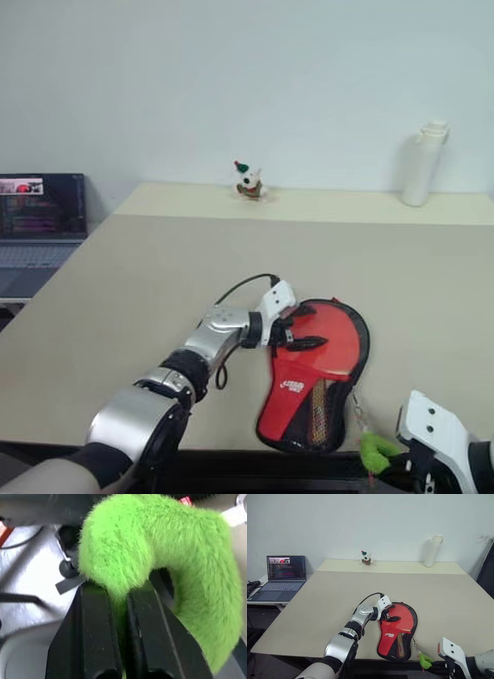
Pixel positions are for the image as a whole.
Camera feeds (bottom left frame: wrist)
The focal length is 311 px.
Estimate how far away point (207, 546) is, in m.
0.101
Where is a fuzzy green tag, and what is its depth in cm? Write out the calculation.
Position in the image: (179, 548)
Edge pixels: (83, 523), (242, 607)
Span in pixels = sqrt((242 - 83)^2 + (607 - 523)^2) = 180 px
True span: about 5.9 cm
Distance = focal length * true span / span in pixels = 311 * 5.9 / 180 = 10.2 cm
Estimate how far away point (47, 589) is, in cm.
118.1
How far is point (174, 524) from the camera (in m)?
0.097
